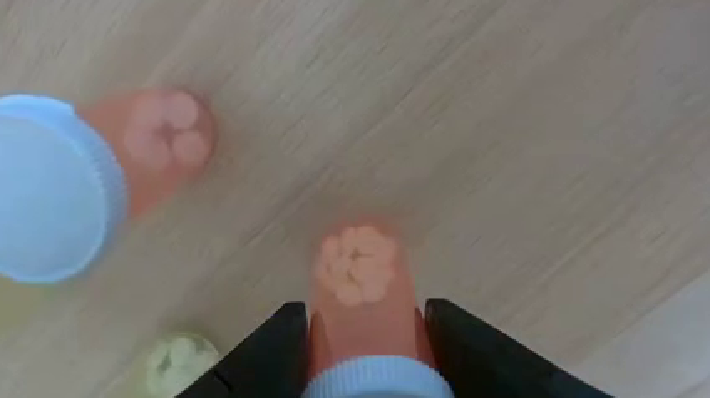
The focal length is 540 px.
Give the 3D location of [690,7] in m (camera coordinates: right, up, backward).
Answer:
(0.069, 0.039, -0.119)

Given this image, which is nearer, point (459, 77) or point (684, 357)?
point (459, 77)

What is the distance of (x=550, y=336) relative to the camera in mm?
141

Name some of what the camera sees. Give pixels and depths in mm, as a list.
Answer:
- orange bottle (362, 343): 84 mm
- shelf (476, 111): 126 mm

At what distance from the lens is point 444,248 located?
0.443ft

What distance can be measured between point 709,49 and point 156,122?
0.387ft

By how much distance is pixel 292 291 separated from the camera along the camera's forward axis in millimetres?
140

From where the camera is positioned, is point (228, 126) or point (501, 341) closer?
point (501, 341)

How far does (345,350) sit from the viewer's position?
0.269 ft

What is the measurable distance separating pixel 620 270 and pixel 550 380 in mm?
75

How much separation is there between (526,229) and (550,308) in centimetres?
2.2

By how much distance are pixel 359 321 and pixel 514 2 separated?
7.6 cm

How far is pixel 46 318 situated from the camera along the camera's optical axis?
145 mm

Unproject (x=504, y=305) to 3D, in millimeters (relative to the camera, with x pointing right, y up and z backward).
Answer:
(38, -27, -139)

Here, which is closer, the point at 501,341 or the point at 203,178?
the point at 501,341

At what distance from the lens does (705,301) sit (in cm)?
18.6

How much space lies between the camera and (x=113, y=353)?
147mm

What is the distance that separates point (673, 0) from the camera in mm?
119
